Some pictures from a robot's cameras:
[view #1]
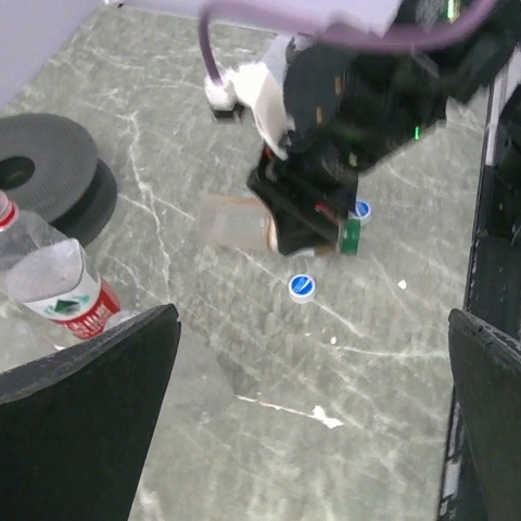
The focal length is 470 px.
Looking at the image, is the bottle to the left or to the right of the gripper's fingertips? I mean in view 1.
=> left
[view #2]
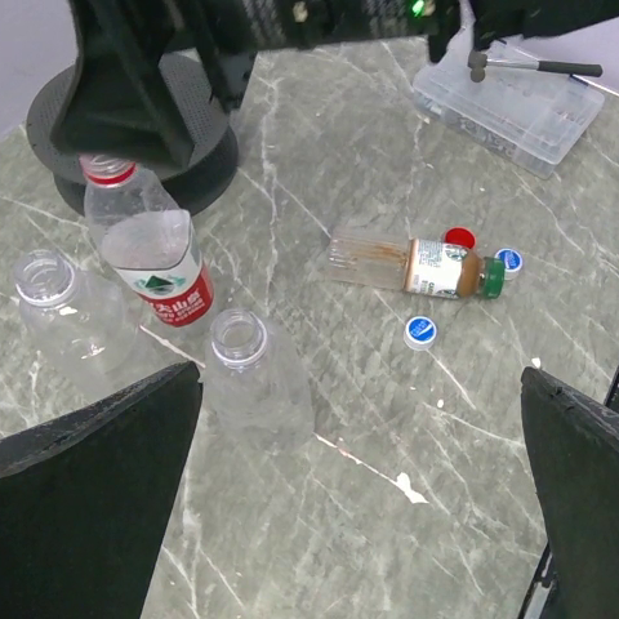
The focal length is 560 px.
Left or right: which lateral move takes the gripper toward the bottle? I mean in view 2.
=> right
